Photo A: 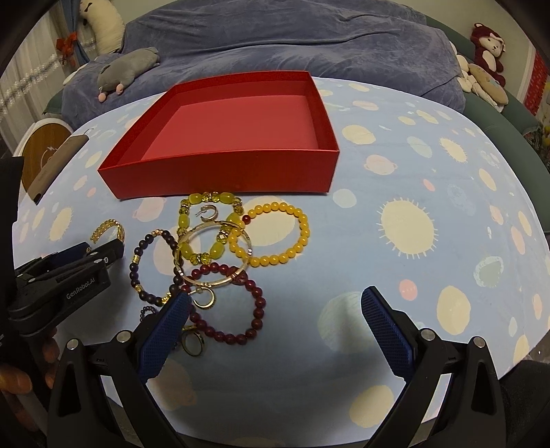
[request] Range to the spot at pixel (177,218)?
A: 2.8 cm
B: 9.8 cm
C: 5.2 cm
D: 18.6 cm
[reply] D: 18.6 cm
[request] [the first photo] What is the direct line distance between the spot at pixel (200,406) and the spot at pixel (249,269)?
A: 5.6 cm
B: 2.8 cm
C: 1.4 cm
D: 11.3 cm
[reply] D: 11.3 cm
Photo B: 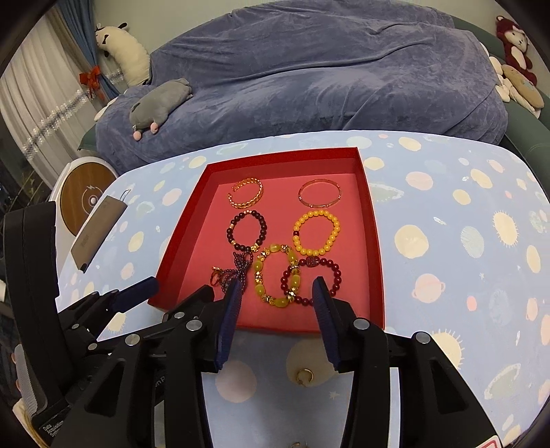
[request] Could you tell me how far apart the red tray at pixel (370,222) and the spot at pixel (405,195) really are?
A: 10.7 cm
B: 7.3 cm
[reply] A: 10.7 cm
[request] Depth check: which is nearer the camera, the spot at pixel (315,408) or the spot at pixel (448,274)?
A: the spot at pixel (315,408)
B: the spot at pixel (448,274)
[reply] A: the spot at pixel (315,408)
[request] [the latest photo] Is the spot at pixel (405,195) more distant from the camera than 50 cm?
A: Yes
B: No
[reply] B: No
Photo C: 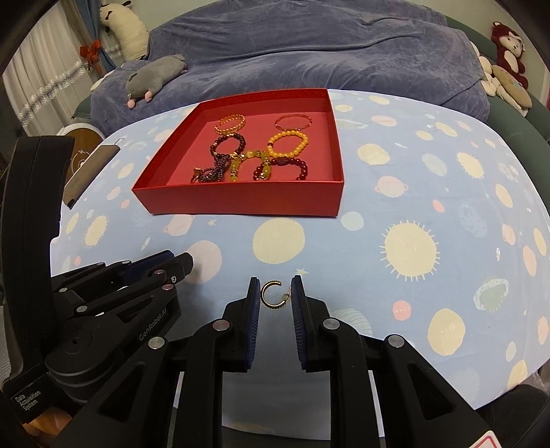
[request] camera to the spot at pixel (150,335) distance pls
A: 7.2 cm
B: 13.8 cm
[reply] A: 7.2 cm
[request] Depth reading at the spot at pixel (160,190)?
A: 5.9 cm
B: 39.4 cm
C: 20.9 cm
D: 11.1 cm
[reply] C: 20.9 cm
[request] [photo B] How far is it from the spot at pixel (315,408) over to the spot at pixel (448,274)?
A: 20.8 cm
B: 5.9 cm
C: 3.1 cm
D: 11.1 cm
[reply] A: 20.8 cm
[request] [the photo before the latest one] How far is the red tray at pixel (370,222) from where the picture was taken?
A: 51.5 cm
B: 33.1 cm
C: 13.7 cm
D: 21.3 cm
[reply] D: 21.3 cm
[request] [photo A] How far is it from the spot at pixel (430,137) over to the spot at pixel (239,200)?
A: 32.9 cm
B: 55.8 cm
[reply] A: 32.9 cm
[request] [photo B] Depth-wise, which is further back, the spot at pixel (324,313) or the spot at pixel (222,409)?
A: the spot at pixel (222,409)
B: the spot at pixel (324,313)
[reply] A: the spot at pixel (222,409)
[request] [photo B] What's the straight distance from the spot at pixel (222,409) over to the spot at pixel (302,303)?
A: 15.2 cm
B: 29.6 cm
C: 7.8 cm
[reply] A: 15.2 cm
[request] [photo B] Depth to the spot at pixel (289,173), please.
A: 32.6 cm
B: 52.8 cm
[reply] A: 32.6 cm
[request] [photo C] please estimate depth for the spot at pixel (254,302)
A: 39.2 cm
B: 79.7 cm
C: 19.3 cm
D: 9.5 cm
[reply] D: 9.5 cm
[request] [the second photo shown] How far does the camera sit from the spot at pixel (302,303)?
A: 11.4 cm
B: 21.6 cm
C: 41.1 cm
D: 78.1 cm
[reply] B: 21.6 cm
